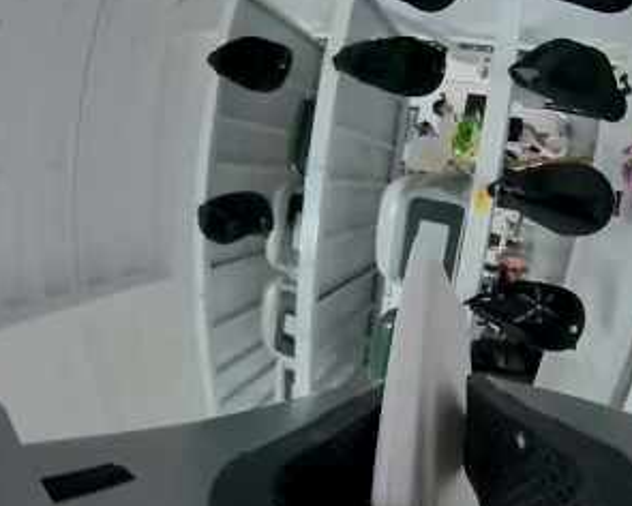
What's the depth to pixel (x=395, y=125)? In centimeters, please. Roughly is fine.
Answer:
Around 126 cm
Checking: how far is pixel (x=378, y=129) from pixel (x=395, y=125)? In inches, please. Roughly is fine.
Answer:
Around 8 in
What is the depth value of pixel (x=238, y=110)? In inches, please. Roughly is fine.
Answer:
Around 43 in
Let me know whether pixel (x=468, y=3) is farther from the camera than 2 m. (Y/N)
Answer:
N
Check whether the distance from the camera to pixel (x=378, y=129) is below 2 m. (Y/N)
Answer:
Y
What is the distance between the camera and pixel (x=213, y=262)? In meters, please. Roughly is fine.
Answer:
Around 1.18 m
